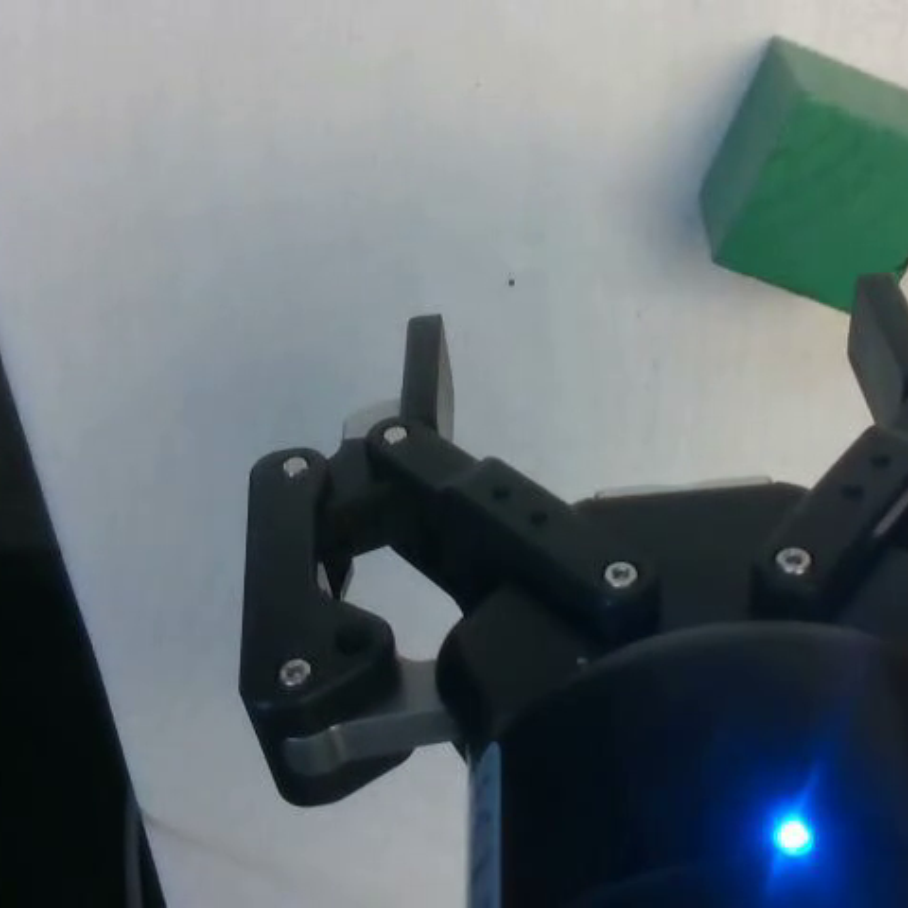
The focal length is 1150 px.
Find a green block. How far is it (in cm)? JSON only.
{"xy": [833, 178], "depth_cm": 29.8}
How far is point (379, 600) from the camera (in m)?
0.463
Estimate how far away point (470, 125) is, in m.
0.349
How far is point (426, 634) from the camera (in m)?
0.471
